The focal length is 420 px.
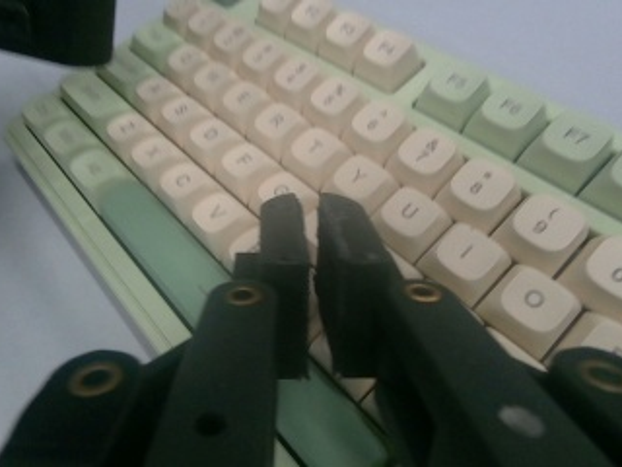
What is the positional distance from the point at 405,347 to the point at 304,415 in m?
0.048

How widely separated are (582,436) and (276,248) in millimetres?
52

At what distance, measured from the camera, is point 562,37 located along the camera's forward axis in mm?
205

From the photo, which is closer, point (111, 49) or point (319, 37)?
point (111, 49)

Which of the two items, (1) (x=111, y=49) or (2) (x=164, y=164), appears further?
(2) (x=164, y=164)

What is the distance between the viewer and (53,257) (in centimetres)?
15.8

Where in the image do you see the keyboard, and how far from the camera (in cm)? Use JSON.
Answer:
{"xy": [449, 195], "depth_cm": 12.2}

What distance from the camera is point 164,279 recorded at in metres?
0.122

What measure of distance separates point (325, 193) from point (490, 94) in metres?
0.067

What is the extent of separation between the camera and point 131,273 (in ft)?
0.418

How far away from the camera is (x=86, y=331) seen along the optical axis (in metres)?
0.142

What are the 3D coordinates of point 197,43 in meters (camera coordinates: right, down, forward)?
(-0.049, -0.081, 0.176)

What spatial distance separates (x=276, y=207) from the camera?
0.097m

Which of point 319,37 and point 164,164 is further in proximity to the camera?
point 319,37

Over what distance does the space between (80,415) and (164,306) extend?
75 millimetres

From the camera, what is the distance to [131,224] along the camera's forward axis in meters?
0.132

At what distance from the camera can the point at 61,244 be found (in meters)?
0.161

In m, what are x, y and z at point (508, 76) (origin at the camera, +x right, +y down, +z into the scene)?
(0.087, -0.070, 0.194)
